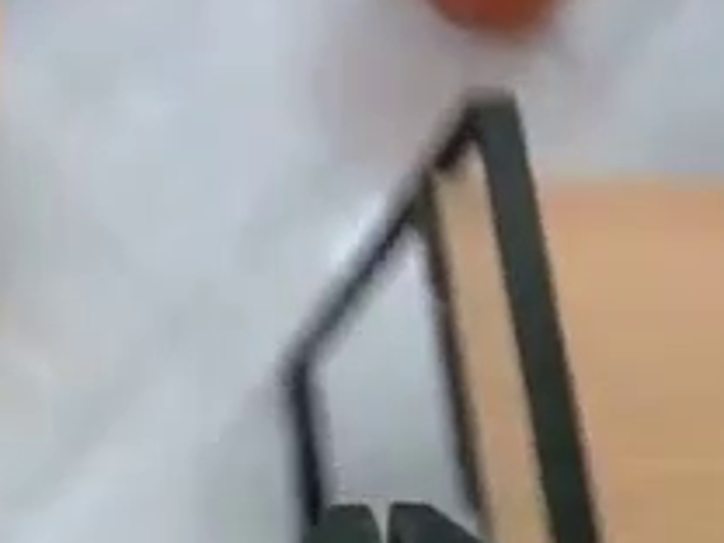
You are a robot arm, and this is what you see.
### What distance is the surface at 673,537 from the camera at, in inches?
10.6 in.

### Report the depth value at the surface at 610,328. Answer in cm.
28.8 cm.

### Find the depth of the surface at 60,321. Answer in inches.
15.6 in.

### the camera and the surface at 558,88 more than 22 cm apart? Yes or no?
Yes.

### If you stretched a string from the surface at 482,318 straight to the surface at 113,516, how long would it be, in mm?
167 mm.

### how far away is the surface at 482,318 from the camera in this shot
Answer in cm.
27.4 cm.

